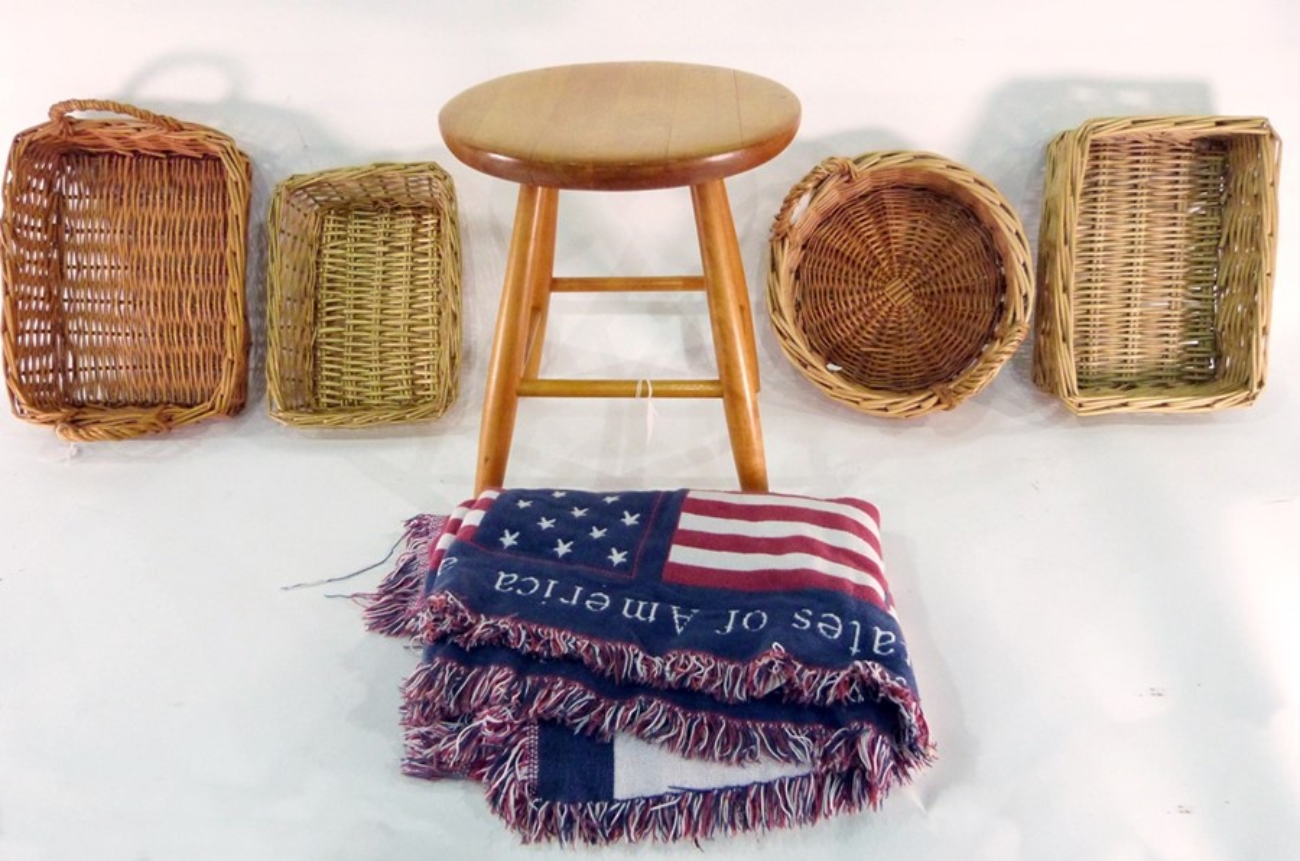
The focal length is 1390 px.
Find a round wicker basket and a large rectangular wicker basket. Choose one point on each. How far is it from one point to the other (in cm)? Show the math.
Round wicker basket: at (897, 282), depth ~ 159.3 cm
Large rectangular wicker basket: at (1156, 265), depth ~ 158.0 cm
Offset in the image plane ~ 29.1 cm
Depth offset = 159.3 - 158.0 = 1.3 cm
Total distance = sqrt(offset in the image plane**2 + depth offset**2) = sqrt(29.1**2 + 1.3**2) = 29.1 cm
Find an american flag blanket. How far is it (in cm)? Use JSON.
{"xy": [656, 659], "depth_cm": 117.8}
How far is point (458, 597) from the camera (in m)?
1.217
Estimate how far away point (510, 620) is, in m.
1.205
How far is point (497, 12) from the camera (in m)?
1.531
